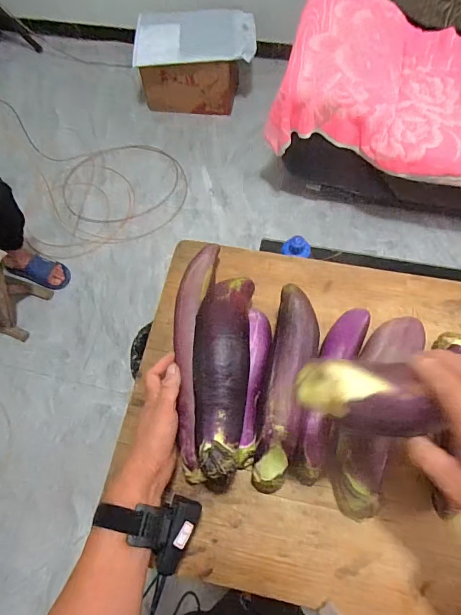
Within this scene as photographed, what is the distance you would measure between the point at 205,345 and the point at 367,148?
106.8cm

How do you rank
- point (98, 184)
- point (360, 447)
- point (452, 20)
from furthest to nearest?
1. point (98, 184)
2. point (452, 20)
3. point (360, 447)

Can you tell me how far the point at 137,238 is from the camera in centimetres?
159.7

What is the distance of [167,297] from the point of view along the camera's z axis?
58.9 centimetres

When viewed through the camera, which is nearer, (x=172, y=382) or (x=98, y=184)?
(x=172, y=382)

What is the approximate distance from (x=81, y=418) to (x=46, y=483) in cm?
20.6

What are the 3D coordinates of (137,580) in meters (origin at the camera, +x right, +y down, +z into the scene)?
(-0.084, 0.246, 0.353)

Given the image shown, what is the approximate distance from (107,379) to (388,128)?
121.4 centimetres

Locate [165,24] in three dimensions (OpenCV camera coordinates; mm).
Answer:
(-287, -1243, 1727)

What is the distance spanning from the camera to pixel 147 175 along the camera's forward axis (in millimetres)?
1694

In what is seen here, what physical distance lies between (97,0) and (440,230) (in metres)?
2.063

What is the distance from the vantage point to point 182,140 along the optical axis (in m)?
1.770

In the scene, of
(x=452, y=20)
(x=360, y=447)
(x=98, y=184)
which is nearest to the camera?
(x=360, y=447)

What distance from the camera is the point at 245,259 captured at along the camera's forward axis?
603 mm

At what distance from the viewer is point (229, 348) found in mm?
444

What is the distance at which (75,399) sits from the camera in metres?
1.295

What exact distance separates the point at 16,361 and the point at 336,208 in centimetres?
131.7

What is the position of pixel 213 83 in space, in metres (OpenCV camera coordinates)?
(-0.073, -0.986, 1.731)

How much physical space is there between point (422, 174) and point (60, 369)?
132.8 cm

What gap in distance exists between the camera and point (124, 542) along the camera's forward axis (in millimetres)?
365

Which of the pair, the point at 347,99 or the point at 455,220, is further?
the point at 455,220

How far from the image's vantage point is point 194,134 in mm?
1785

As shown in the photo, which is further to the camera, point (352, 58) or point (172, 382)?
point (352, 58)
